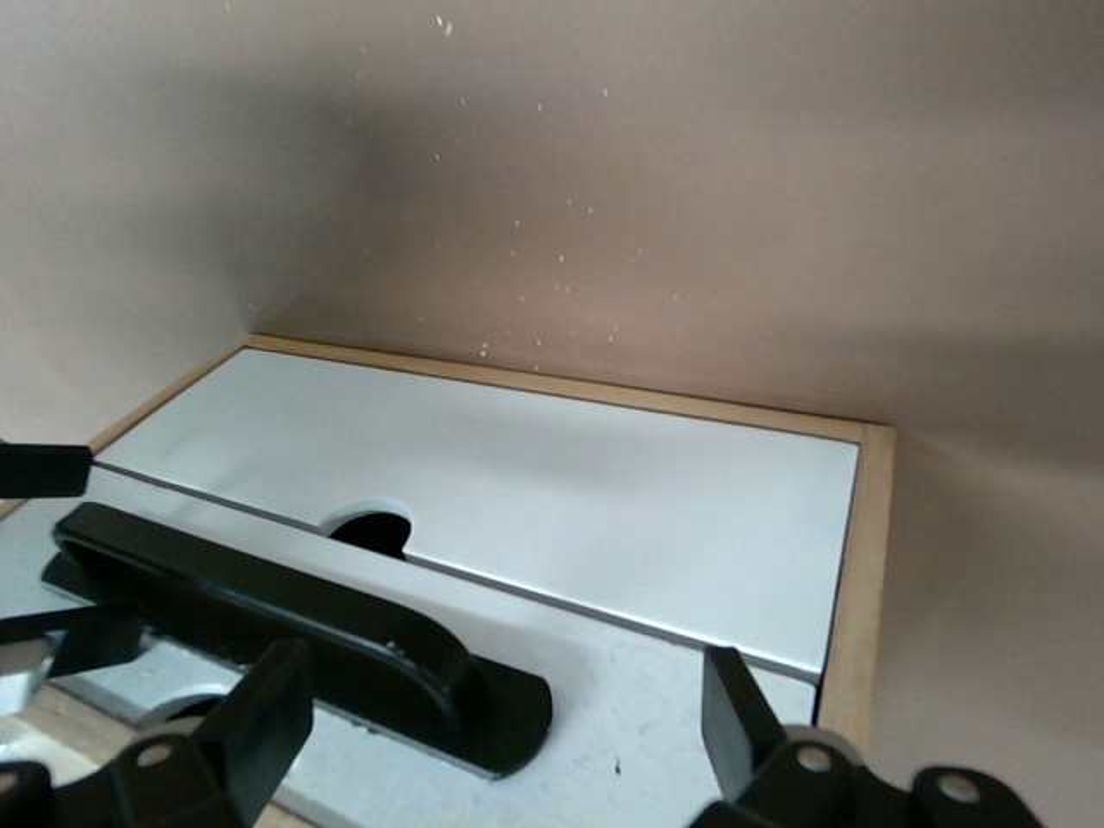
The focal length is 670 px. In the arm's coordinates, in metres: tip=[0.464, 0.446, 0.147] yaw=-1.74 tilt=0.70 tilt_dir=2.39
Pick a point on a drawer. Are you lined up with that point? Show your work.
Drawer: pixel (683, 526)
Going straight down, the gripper lands at: (676, 353)
Gap right in the image ≈ 0.023 m
Gap up in the image ≈ -0.022 m
Image right, in the arm's axes = (cos(yaw), sin(yaw)) = (cos(-1.74), sin(-1.74)) = (-0.168, -0.986)
Image up, in the arm's axes = (-sin(yaw), cos(yaw)) = (0.986, -0.168)
Move = gap right × image right + gap up × image up = 0.023 × (-0.168, -0.986) + (-0.022) × (0.986, -0.168) = (-0.026, -0.019) m
New position = tip + move = (0.464, 0.446) + (-0.026, -0.019) = (0.438, 0.427) m
Length of the move = √((-0.026)² + (-0.019)²) = 0.032 m
Lined up (within 0.02 m)? 0.032 ≥ 0.02, so no
